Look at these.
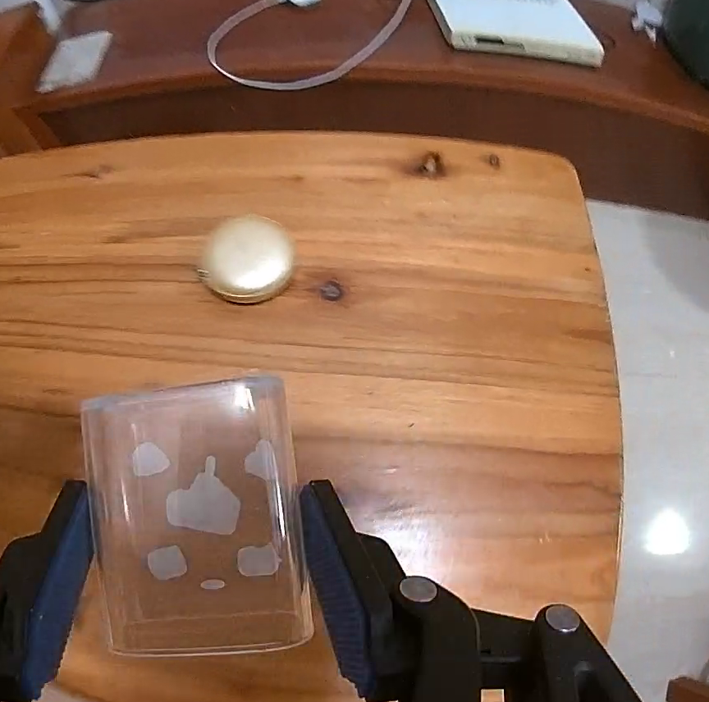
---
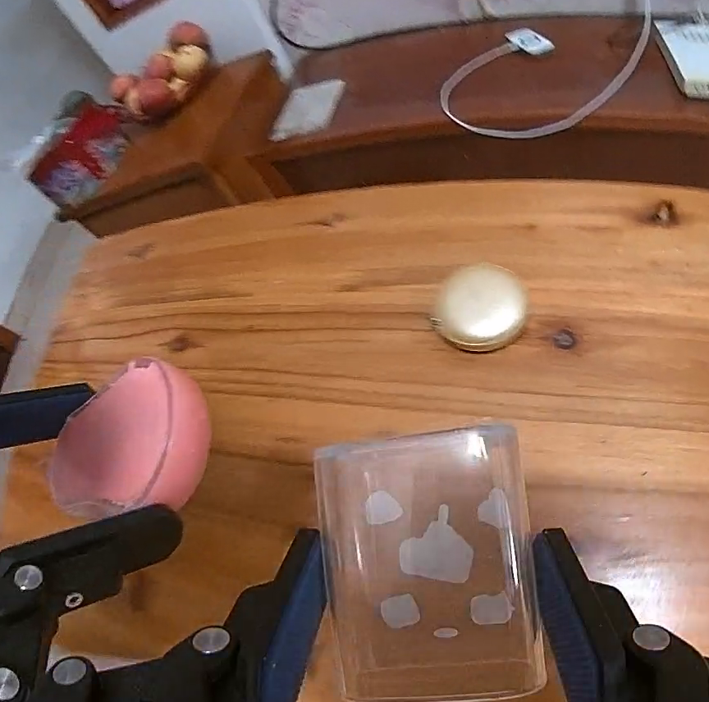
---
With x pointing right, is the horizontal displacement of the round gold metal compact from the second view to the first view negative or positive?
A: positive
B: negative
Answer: B
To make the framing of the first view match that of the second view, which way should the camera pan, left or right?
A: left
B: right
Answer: A
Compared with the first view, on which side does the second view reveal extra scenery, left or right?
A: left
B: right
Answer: A
